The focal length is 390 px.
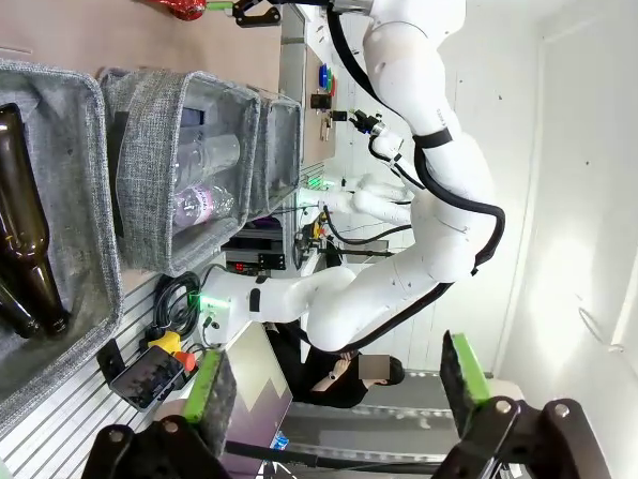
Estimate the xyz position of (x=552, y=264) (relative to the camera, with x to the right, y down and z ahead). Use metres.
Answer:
(1.982, 0.200, 2.870)

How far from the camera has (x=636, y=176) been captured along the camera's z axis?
1.670m

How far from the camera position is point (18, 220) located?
0.222 meters

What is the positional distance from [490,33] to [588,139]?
56.07 inches

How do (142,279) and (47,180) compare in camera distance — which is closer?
(47,180)

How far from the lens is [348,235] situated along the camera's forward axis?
293.5cm

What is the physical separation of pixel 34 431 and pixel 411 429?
11.103 ft

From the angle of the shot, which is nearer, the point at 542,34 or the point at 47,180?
the point at 47,180

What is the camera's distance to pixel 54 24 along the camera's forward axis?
0.264m

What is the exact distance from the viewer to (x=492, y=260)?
11.946 ft

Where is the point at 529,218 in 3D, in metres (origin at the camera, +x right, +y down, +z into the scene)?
(2.072, -0.220, 3.435)

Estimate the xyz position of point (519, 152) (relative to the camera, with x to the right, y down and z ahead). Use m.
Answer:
(1.901, -0.833, 3.281)

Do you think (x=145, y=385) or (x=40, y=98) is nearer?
(x=40, y=98)

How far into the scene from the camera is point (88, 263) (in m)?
0.319

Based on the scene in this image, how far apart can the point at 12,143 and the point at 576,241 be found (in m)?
3.101

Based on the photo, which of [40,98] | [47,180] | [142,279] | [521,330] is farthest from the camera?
[521,330]

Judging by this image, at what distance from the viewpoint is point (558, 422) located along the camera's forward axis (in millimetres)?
79

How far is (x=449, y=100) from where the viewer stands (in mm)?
3255

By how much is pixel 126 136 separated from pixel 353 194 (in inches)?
72.25

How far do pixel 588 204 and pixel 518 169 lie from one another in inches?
44.06

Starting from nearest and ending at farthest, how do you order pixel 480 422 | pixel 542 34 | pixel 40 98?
pixel 480 422
pixel 40 98
pixel 542 34

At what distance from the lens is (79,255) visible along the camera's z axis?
0.316 m

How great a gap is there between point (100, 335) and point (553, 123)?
3.553 meters
